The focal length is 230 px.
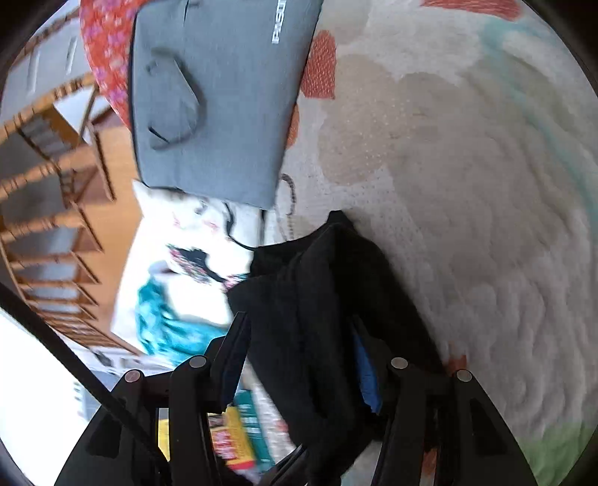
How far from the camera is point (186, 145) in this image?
0.315 m

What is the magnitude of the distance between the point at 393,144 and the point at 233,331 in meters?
0.140

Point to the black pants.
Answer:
(329,299)

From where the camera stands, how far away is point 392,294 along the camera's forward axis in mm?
125

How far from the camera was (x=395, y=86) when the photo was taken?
4.18 inches

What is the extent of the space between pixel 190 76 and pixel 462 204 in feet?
1.173

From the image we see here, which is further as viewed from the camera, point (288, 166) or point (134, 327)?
point (134, 327)

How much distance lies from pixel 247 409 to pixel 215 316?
0.363m

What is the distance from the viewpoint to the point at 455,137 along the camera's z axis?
0.269 feet

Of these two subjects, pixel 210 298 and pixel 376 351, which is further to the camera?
pixel 210 298

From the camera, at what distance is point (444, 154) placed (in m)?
0.090

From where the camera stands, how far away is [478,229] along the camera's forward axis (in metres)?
0.079

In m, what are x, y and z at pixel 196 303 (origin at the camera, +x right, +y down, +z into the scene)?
(-0.367, 0.169, 0.778)

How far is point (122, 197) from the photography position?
551 millimetres

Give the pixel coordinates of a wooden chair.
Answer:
(49, 179)

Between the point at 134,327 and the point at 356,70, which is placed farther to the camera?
the point at 134,327

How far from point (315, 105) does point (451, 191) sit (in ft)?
0.582

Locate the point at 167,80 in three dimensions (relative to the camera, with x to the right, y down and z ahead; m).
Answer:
(-0.192, -0.264, 0.224)

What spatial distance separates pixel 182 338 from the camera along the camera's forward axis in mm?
738
